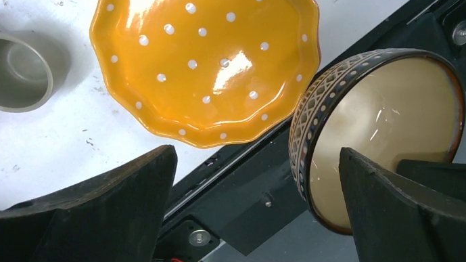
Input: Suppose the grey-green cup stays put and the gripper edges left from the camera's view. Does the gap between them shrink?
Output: yes
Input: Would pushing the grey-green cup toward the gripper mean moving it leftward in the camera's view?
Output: no
